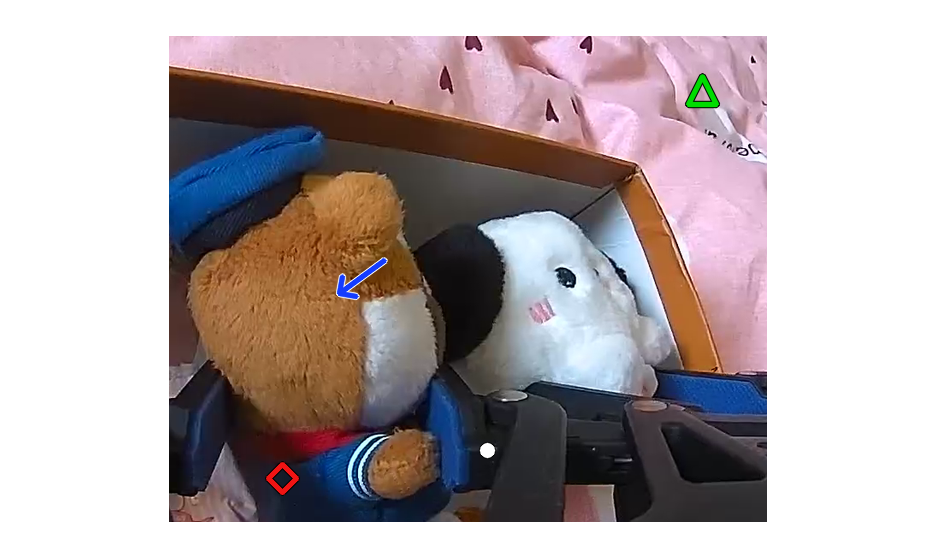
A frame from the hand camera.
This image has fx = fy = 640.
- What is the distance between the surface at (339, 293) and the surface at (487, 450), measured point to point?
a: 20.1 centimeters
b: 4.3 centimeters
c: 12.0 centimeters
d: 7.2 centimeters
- b
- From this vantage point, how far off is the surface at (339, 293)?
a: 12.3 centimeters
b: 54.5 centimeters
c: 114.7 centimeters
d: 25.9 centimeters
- a
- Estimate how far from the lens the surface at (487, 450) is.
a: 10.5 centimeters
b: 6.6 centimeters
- a
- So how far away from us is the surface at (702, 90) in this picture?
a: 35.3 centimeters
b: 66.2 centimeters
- b
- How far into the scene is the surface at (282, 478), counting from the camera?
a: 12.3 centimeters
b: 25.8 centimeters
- a
